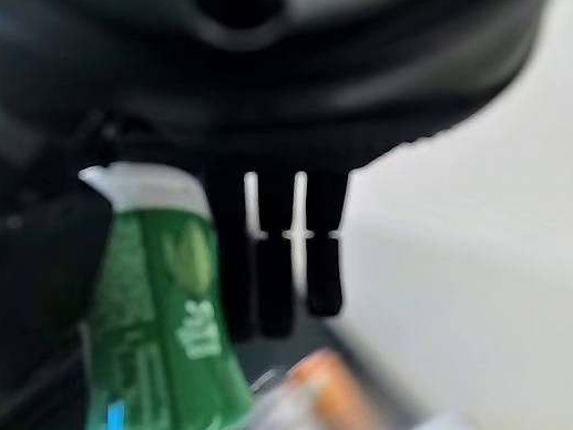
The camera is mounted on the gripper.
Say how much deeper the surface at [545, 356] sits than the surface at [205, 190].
~34.4 cm
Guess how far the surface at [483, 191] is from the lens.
~53.6 cm
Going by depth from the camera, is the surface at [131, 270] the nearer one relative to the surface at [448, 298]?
yes
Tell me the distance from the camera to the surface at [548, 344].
~43.8 cm
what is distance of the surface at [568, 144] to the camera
~46.9 cm
